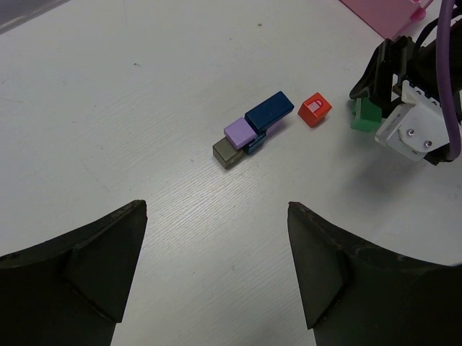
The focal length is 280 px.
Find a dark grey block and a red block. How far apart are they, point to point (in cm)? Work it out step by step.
Dark grey block: at (227, 153), depth ~ 36.4 cm
Red block: at (315, 109), depth ~ 38.3 cm
Difference in the image plane ~ 13.4 cm
Depth difference = 38.3 - 36.4 = 1.9 cm
Total distance = sqrt(difference in the image plane**2 + depth difference**2) = sqrt(13.4**2 + 1.9**2) = 13.5 cm
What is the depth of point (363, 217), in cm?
37.4
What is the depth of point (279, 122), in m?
0.41
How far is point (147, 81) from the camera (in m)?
0.42
